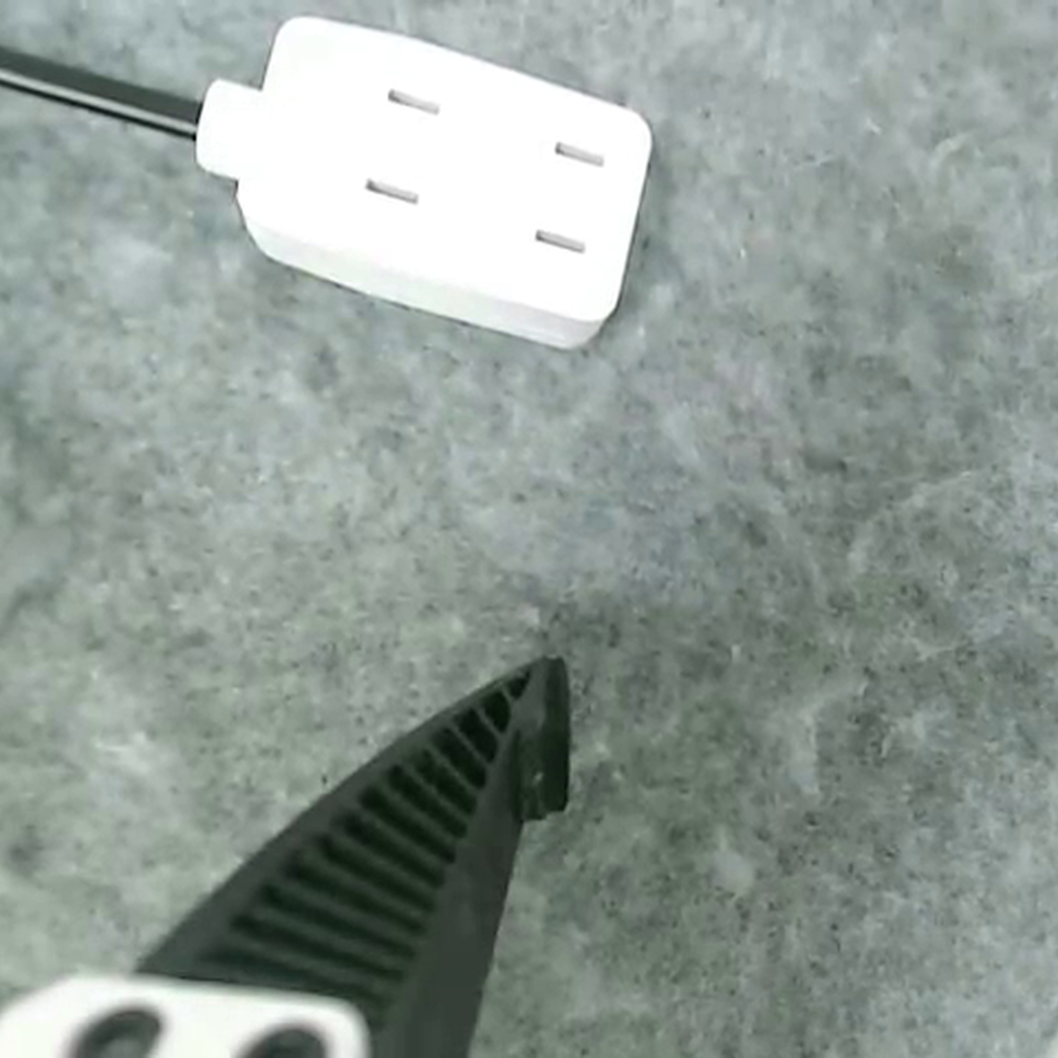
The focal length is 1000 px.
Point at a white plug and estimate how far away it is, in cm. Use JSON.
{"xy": [419, 175], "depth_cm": 13.1}
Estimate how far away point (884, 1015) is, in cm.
15.5
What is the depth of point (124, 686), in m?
0.133
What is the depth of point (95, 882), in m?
0.131
